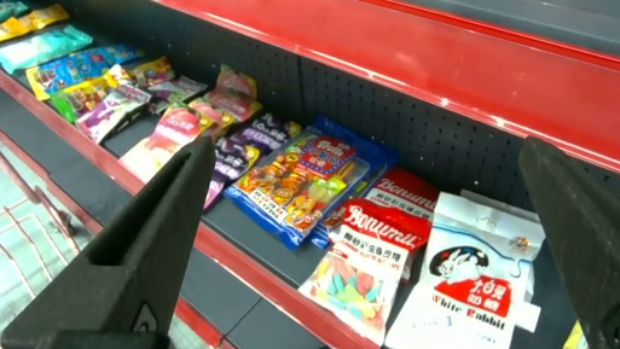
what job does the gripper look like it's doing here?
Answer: Picking or stocking candy bags on a store shelf
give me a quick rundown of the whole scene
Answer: A dark two-fingered gripper is reaching toward a store shelf with red edging and a perforated dark back panel. Colorful bags of sweets lie along the shelf, including a white White Rabbit bag and red and white Bonumu bags. Part of a wire cart or basket shows at the lower left.
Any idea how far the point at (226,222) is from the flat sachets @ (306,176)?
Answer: Going straight from the point at (226,222) to the flat sachets @ (306,176) covers 0.145 m.
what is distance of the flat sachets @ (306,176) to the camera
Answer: The range from the camera to the flat sachets @ (306,176) is 0.648 m.
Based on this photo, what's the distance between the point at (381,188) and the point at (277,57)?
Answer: The point at (381,188) and the point at (277,57) are 0.325 m apart.
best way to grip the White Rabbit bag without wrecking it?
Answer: Pinch it gently by the top edge of the bag and lift slowly so the wrapper doesn't tear.
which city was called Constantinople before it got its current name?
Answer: Istanbul, in modern Turkey, was formerly called Constantinople.
